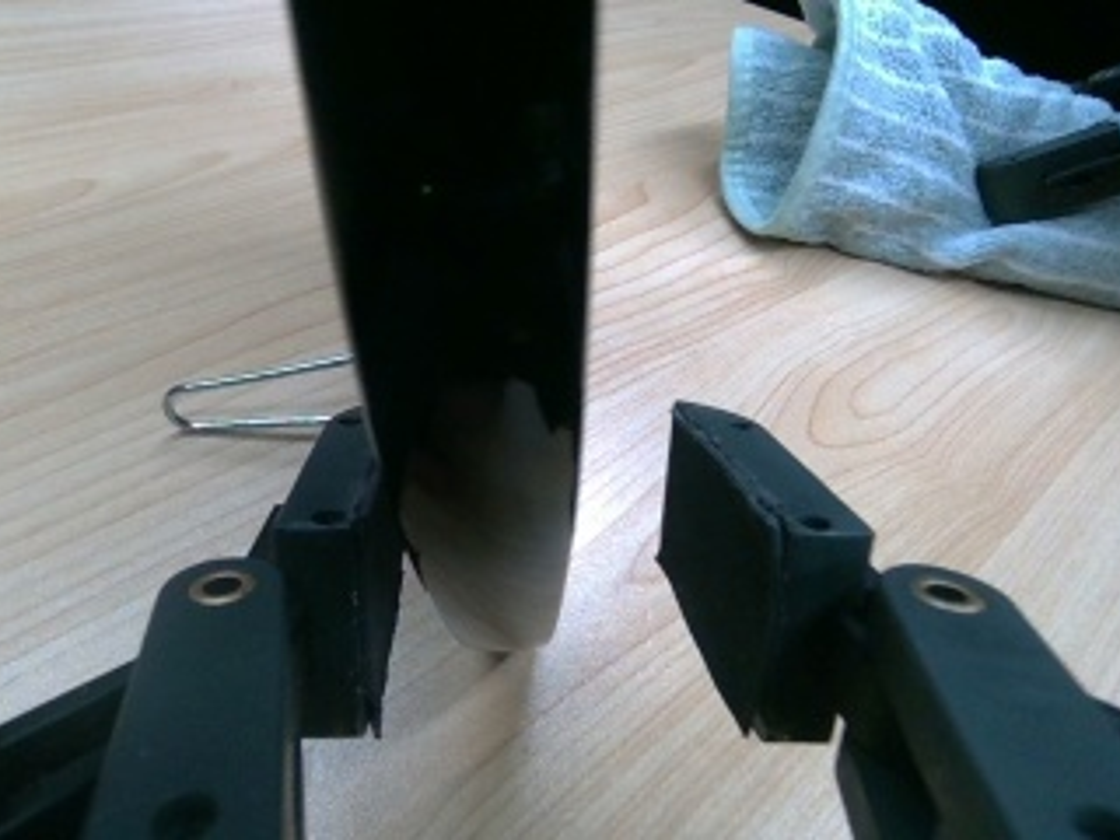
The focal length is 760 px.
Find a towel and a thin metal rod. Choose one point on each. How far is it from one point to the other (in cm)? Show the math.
Towel: at (873, 113), depth ≈ 26.1 cm
Thin metal rod: at (218, 425), depth ≈ 18.1 cm
Difference in the image plane ≈ 22.7 cm
Depth difference = 26.1 - 18.1 = 8.0 cm
Distance = √(difference in the image plane² + depth difference²) = √(22.7² + 8.0²) = 24.1 cm
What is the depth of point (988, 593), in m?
0.07
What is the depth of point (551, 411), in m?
0.07
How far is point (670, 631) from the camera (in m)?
0.15
